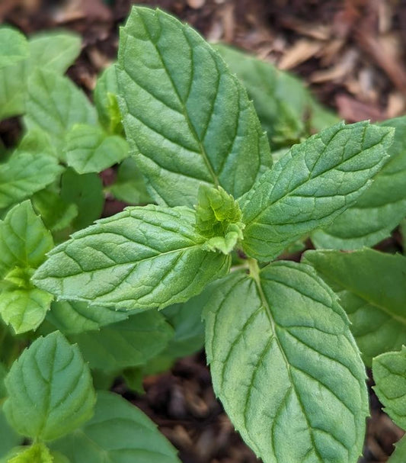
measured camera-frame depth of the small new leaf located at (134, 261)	8 inches
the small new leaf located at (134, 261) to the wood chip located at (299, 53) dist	6 inches
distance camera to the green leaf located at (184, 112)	9 inches
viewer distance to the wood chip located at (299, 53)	14 inches
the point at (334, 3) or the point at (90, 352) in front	The point at (90, 352)
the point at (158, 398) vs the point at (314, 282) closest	The point at (314, 282)
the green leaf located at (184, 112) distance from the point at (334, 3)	6 inches
